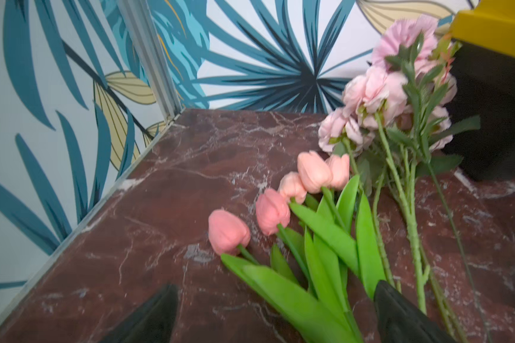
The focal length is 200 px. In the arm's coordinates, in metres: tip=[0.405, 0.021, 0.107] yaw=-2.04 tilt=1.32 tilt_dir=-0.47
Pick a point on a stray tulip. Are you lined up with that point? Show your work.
Stray tulip: at (272, 208)
Where the gripper would land if it went straight down: (272, 339)
Offset right in the picture ≈ -0.001 m
Offset up in the picture ≈ 0.089 m
Picture right, in the arm's axes = (cos(yaw), sin(yaw)) = (cos(-2.04), sin(-2.04)) = (-0.452, -0.892)
Picture up, in the arm's axes = (-sin(yaw), cos(yaw)) = (0.892, -0.452)
Move = offset right × picture right + offset up × picture up = -0.001 × (-0.452, -0.892) + 0.089 × (0.892, -0.452) = (0.080, -0.039) m
Target = tip + move = (0.405, 0.021) + (0.080, -0.039) = (0.485, -0.018) m
Distance to move = √(0.080² + (-0.039)²) = 0.089 m
Lined up (within 0.02 m)? 0.089 ≥ 0.02, so no
